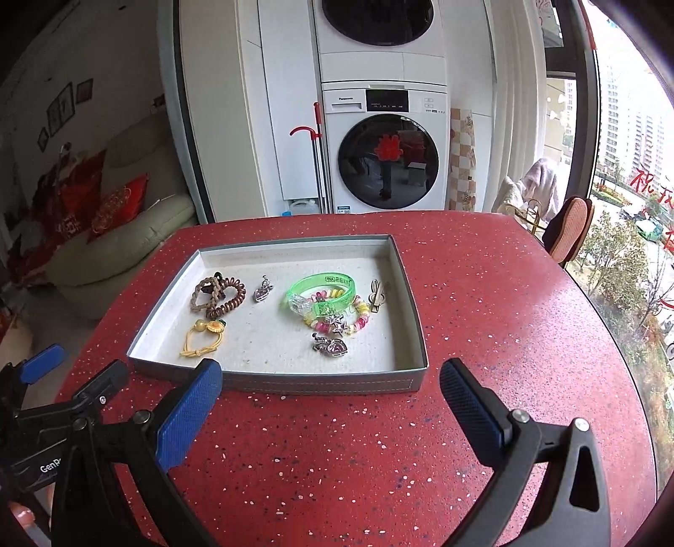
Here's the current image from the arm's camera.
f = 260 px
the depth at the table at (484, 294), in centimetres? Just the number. 28.6
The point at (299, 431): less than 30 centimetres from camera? Yes.
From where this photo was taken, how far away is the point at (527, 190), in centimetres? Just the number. 65.5
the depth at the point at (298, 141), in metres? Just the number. 1.138
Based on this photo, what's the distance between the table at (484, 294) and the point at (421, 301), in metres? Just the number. 0.089
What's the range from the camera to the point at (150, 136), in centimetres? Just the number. 110.6
